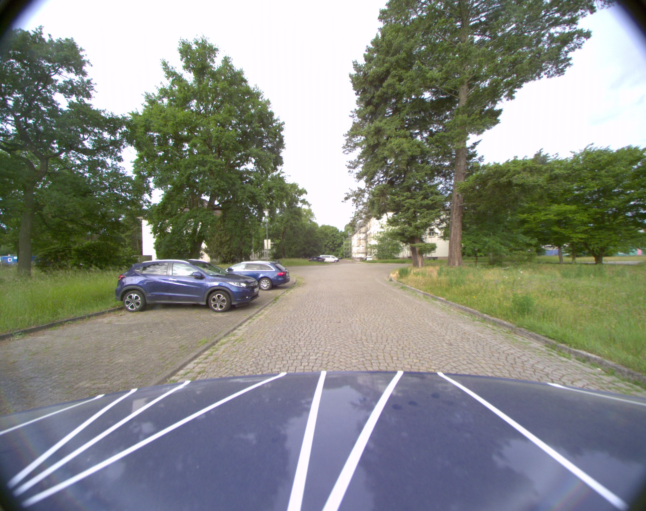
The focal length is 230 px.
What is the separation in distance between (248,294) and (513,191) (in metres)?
16.4

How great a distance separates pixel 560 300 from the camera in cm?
542

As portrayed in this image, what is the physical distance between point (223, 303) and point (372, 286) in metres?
8.38

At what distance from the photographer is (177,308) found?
22.1 ft

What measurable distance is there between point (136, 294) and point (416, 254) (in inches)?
776

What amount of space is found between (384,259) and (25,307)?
5210cm

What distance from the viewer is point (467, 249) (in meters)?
16.9

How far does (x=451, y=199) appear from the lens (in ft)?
63.0

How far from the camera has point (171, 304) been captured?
22.0ft

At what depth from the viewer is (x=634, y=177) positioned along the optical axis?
19304 millimetres

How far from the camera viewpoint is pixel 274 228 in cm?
5933

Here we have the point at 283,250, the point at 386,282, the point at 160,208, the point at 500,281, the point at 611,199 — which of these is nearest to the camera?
the point at 500,281

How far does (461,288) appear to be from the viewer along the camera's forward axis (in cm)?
885

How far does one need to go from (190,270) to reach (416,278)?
36.9 feet

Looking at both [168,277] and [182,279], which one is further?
[182,279]

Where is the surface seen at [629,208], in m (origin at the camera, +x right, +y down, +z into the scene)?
(29.15, -4.73, 21.68)

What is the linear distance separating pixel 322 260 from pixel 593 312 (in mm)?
41941

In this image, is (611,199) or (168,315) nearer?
(168,315)

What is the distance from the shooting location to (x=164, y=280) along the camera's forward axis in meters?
6.86

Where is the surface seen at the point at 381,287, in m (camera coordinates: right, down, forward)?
(3.08, 1.61, 12.27)

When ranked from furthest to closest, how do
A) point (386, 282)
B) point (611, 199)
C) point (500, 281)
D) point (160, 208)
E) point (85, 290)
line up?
1. point (160, 208)
2. point (611, 199)
3. point (386, 282)
4. point (500, 281)
5. point (85, 290)

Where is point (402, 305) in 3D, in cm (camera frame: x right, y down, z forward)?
(268, 161, 774)

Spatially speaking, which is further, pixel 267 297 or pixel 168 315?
pixel 267 297
